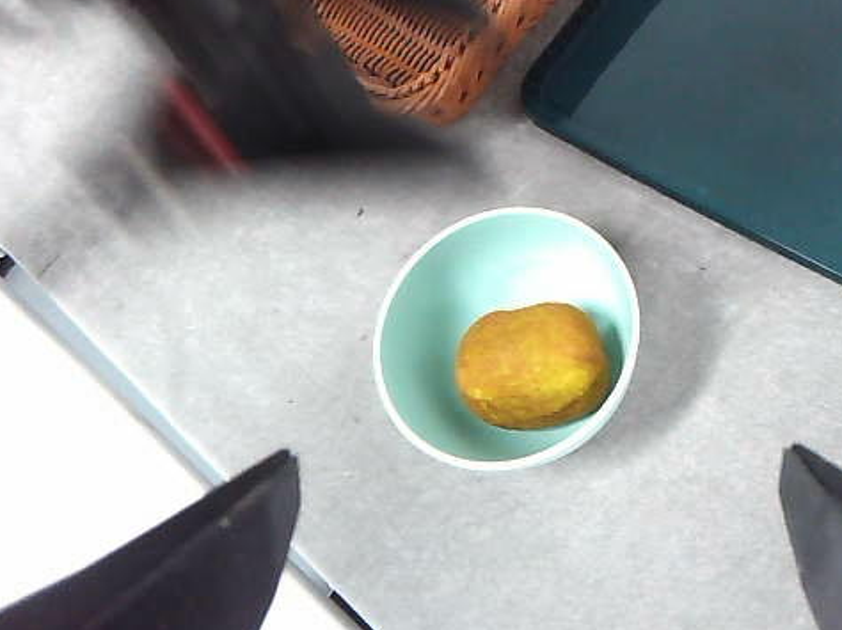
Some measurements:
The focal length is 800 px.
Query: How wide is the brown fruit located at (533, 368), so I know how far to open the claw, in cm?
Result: 6.9 cm
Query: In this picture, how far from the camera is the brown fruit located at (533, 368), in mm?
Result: 346 mm
